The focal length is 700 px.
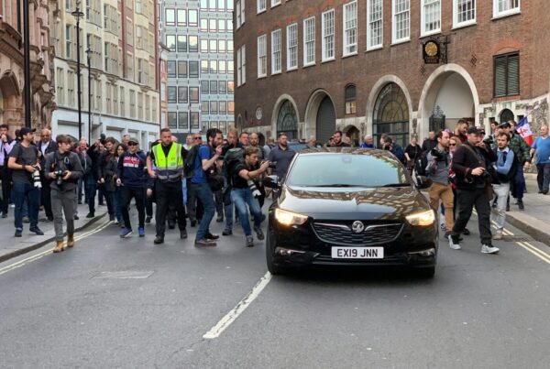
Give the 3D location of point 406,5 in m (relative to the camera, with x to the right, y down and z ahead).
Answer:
(5.72, -7.77, 30.45)

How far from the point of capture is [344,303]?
6738 mm

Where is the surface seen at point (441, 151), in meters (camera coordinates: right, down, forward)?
(2.75, -0.55, 11.59)

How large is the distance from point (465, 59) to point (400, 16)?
17.3 feet

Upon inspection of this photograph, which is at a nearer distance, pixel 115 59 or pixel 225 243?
pixel 225 243

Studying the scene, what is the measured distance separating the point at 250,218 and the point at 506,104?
44.1ft

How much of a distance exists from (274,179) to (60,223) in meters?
3.49

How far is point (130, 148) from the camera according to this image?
13.0 metres

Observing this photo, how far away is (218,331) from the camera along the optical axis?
575cm

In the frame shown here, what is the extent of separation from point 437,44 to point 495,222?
1535 cm

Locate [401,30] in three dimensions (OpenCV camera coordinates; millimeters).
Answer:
(5573, -6760, 30766)

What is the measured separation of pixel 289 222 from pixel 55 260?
4.13 meters

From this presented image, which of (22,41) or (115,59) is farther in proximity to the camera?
(115,59)

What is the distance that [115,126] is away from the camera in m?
56.4

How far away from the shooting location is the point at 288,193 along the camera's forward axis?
817 centimetres

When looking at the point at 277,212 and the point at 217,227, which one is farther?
the point at 217,227

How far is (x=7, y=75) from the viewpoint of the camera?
84.2 ft

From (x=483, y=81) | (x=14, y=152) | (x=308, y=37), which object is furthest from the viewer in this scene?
(x=308, y=37)

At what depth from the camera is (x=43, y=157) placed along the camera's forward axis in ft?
47.8

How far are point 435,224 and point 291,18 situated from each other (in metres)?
34.1

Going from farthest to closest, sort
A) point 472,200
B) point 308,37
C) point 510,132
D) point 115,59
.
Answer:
point 115,59
point 308,37
point 510,132
point 472,200

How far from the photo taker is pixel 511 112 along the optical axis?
24.4 meters

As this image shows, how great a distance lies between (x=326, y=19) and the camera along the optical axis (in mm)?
36969
